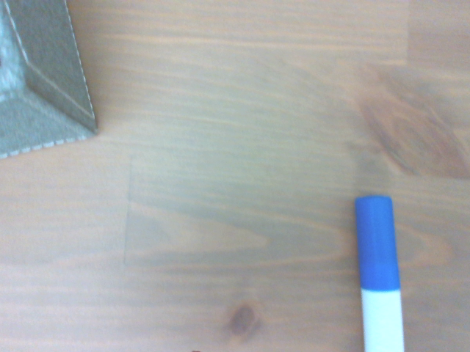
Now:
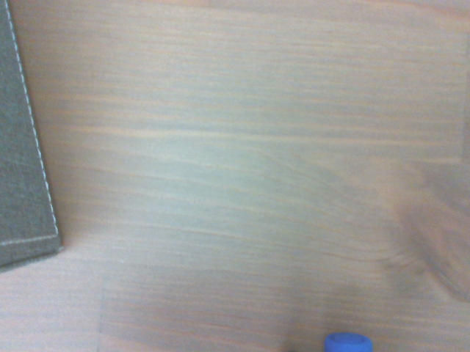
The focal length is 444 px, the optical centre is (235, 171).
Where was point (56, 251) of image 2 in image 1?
[94, 133]
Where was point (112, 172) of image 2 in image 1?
[133, 73]
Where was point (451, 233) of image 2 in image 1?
[399, 119]
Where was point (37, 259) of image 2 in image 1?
[83, 132]
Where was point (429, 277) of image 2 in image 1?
[382, 153]
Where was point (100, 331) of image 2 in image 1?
[129, 197]
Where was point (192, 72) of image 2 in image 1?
out of view
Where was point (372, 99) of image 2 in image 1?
[339, 14]
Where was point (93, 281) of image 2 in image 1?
[122, 159]
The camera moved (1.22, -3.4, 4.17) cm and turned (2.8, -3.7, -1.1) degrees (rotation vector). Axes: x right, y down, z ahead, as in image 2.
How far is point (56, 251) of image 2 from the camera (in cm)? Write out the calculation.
Match in image 1: (94, 133)
Lens distortion: small
With the camera's turn undone = (94, 133) rotated by (-2.8, 3.7, 1.1) degrees = (126, 153)
Parallax in y = 153 - 251 = -98 px
Pixels from centre = 153 - 171 = -18 px
Depth = (focal length × move down - pixels from centre × move ahead) / parallax = (444 × (-3.4) - (-18) × 4.17) / (-98) = (-1509.6 - (-75.06)) / (-98) = -1434.54 / (-98) = 14.6 cm
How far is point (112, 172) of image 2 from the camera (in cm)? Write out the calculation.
Match in image 1: (133, 73)
Lens distortion: small
With the camera's turn undone = (133, 73) rotated by (-2.8, 3.7, 1.1) degrees = (165, 95)
Parallax in y = 95 - 172 = -77 px
Pixels from centre = 95 - 171 = -76 px
Depth = (focal length × move down - pixels from centre × move ahead) / parallax = (444 × (-3.4) - (-76) × 4.17) / (-77) = (-1509.6 - (-316.92)) / (-77) = -1192.68 / (-77) = 15.5 cm
